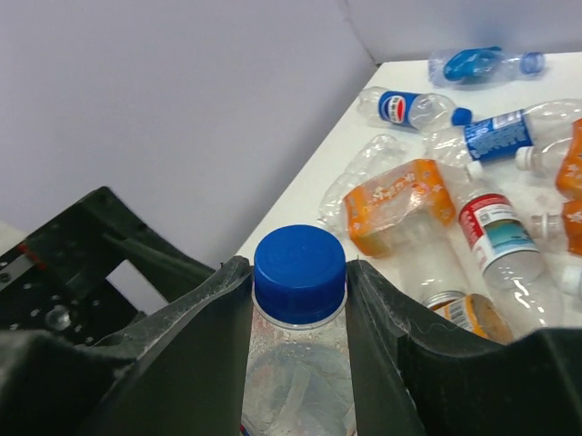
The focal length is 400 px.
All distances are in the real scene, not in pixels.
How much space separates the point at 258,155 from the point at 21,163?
1.345ft

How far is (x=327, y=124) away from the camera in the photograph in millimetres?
901

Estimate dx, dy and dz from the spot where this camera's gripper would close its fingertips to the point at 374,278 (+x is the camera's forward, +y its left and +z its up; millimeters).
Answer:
(-34, -21, 0)

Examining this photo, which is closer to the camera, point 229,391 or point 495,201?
point 229,391

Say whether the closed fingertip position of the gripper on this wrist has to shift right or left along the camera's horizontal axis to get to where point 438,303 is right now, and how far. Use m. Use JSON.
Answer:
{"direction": "right", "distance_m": 0.153}

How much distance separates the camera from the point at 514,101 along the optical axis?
1.899 feet

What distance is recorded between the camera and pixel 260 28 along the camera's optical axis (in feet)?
2.488

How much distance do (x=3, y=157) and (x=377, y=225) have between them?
564 millimetres

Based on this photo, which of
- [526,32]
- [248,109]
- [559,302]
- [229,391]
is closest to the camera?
[229,391]

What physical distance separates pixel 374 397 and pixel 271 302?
4.6cm

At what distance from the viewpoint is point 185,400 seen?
65mm

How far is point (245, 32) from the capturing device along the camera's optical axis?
745 millimetres

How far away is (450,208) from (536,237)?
111 millimetres

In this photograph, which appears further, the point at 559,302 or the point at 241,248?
the point at 241,248

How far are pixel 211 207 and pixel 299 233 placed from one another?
0.692m

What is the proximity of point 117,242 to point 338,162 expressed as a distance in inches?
22.55

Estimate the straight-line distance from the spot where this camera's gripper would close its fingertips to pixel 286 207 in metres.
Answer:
0.648

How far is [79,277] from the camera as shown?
0.250 meters

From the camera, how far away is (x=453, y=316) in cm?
37.8

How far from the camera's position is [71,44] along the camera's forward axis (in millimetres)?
612

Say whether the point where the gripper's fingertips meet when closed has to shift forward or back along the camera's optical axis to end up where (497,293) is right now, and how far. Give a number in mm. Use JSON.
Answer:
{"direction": "forward", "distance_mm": 243}

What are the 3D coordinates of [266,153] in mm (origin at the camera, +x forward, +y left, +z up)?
(839, 50, 138)

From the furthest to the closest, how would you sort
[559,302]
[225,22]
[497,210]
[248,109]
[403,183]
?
[248,109], [225,22], [403,183], [497,210], [559,302]

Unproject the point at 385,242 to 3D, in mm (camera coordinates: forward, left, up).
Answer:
(532, -128, -34)

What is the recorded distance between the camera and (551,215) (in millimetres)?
408

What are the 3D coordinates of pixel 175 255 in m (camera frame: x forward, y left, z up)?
(0.252, 0.073, -0.024)
